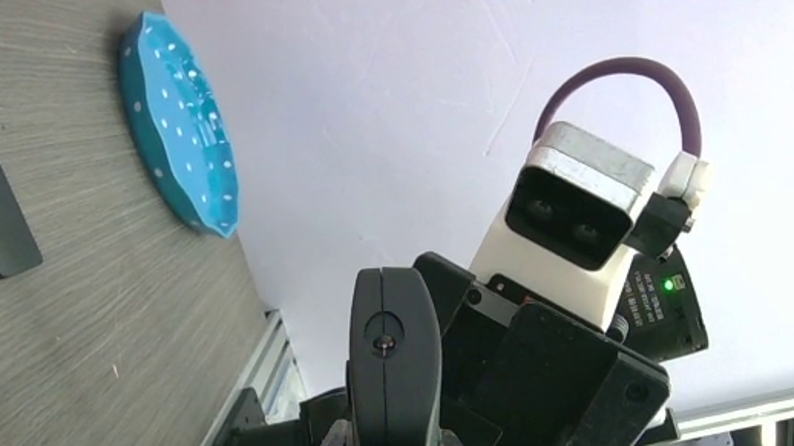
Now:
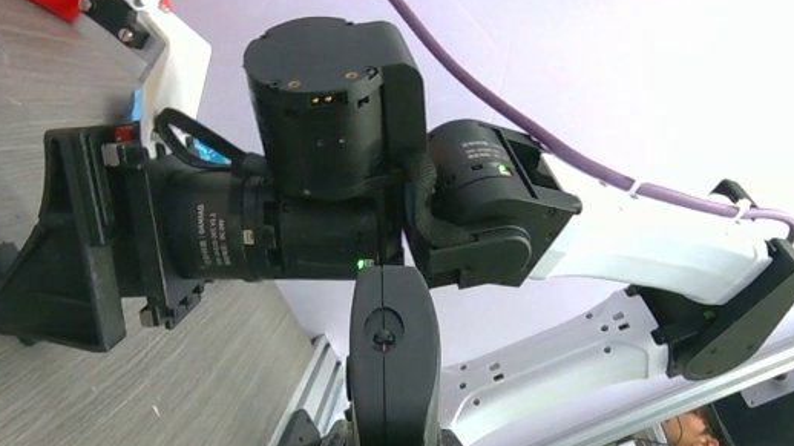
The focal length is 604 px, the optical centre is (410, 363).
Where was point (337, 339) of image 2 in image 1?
[291, 318]
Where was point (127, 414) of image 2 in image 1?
[87, 372]
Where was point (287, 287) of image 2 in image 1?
[252, 254]
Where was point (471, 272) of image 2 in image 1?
moved
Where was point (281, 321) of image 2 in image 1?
[242, 289]
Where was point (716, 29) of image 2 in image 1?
[720, 107]
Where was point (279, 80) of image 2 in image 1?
moved
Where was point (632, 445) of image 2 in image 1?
out of view
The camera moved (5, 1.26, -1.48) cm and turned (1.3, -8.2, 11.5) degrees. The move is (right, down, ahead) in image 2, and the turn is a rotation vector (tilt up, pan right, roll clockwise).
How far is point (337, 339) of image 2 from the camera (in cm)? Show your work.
Match in image 1: (291, 318)
Lens distortion: small
Corrected for the turn = (291, 318) rotated by (-1.3, 8.2, -11.5) degrees = (373, 348)
Disparity in x = 373 - 337 = 36 px
Pixels from centre = 373 - 410 = -37 px
Depth = (focal length * move right - pixels from centre * move ahead) / disparity = (604 * 5 - (-37) * (-1.48)) / 36 = (3020 - 54.76) / 36 = 2965.24 / 36 = 82.4 cm
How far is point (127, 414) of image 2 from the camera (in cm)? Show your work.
Match in image 1: (87, 372)
Lens distortion: small
Corrected for the turn = (87, 372) rotated by (-1.3, 8.2, -11.5) degrees = (199, 437)
Disparity in x = 199 - 127 = 72 px
Pixels from centre = 199 - 410 = -211 px
Depth = (focal length * move right - pixels from centre * move ahead) / disparity = (604 * 5 - (-211) * (-1.48)) / 72 = (3020 - 312.28) / 72 = 2707.72 / 72 = 37.6 cm
